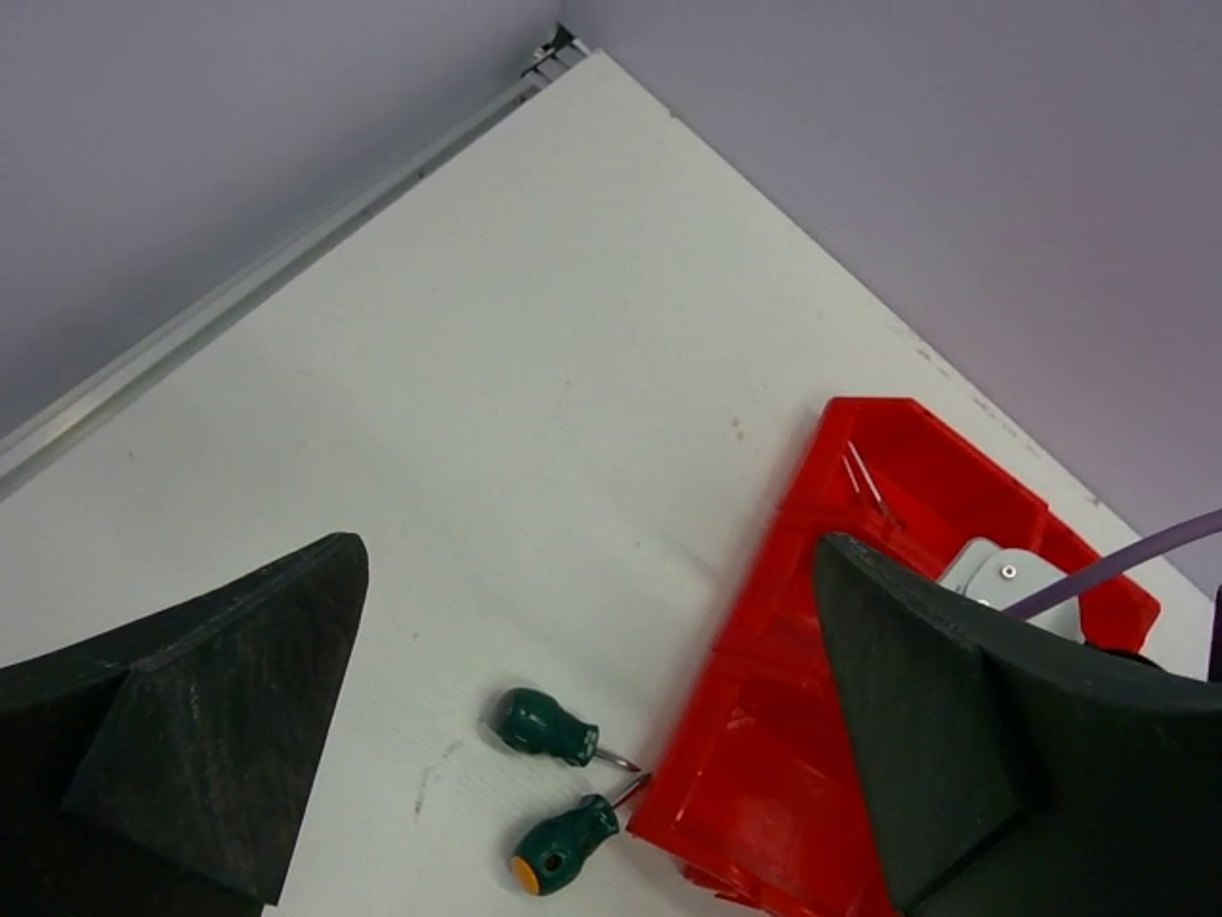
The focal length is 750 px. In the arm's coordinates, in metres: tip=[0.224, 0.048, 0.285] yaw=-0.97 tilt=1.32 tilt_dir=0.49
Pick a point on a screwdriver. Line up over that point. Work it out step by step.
Screwdriver: pixel (531, 725)
Spot straight below the gripper: (393, 703)
Gap right in the picture ≈ 0.070 m
Gap up in the picture ≈ -0.011 m
Picture right, in the arm's axes = (cos(yaw), sin(yaw)) = (cos(-0.97), sin(-0.97)) = (0.565, -0.825)
Picture up, in the arm's axes = (-sin(yaw), cos(yaw)) = (0.825, 0.565)
Move = gap right · picture right + gap up · picture up = 0.070 · (0.565, -0.825) + (-0.011) · (0.825, 0.565) = (0.030, -0.064) m
New position = tip + move = (0.224, 0.048) + (0.030, -0.064) = (0.254, -0.016) m
Distance to move = √(0.030² + (-0.064)²) = 0.071 m
Lined up before the move (within 0.02 m)? 0.071 ≥ 0.02, so no
